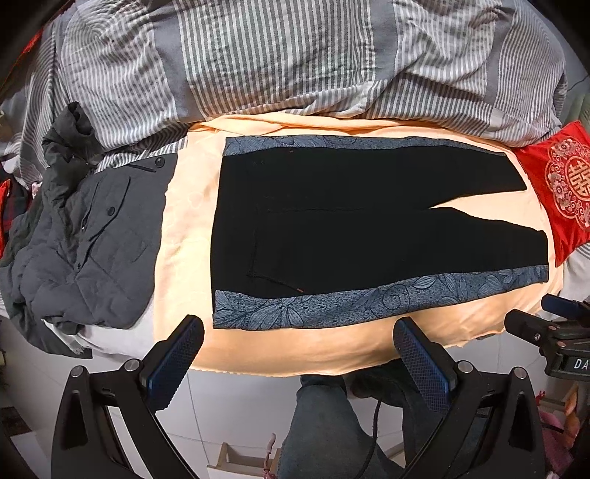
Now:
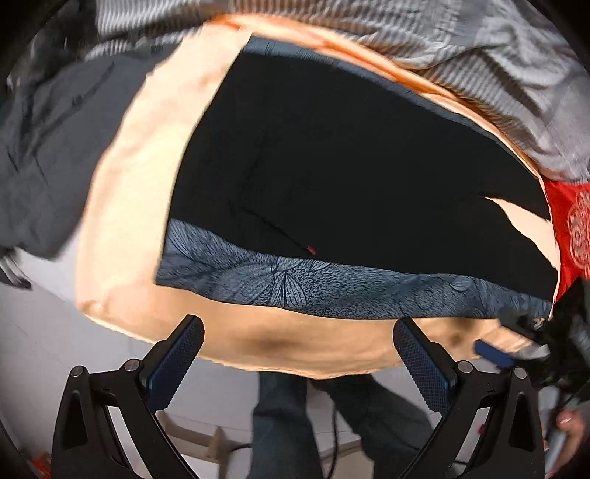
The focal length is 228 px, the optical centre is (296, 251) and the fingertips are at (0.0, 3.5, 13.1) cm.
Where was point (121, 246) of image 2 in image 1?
[184, 311]
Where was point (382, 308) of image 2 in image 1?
[358, 315]
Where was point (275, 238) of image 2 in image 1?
[277, 289]
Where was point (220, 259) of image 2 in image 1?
[249, 306]
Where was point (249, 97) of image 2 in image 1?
[239, 196]
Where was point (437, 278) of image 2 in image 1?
[398, 284]
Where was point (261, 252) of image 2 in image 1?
[271, 298]
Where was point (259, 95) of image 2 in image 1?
[245, 193]
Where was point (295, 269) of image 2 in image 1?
[292, 303]
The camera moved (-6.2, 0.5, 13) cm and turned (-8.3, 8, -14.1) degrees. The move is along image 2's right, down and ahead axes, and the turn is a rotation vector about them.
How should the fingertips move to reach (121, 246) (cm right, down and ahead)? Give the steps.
Same point in image 1: (184, 311)
Lens distortion: too large to triangulate
Depth ≈ 18.7 cm
Right of the camera ≈ -18.2 cm
Down from the camera ≈ -0.5 cm
From the fingertips = (right, down, depth) - fingertips = (-18.2, -0.5, 18.7) - (0.0, 3.5, 13.1) = (-18.2, -4.0, 5.6) cm
Between the fingers? no
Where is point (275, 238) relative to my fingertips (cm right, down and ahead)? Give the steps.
Same point in image 1: (277, 289)
Lens distortion: small
Without the rotation = (277, 289) rotated by (8.3, -8, 14.1) degrees = (240, 247)
Disparity in x = 240 - 275 = -35 px
Pixels from centre = 240 - 296 = -56 px
Depth = (focal length · move right - pixels from centre · move ahead) / disparity = (228 · (-6.2) - (-56) · 13) / (-35) = (-1413.6 - (-728)) / (-35) = -685.6 / (-35) = 19.6 cm
Right of the camera = (x - centre x) · depth / focal length = (275 - 296) · 19.6 / 228 = -1.8 cm
Down from the camera = (y - centre y) · depth / focal length = (238 - 251) · 19.6 / 228 = -1.1 cm
From the fingertips = (right, down, depth) - fingertips = (-1.8, -1.1, 19.6) - (0.0, 3.5, 13.1) = (-1.8, -4.6, 6.5) cm
Between the fingers? no
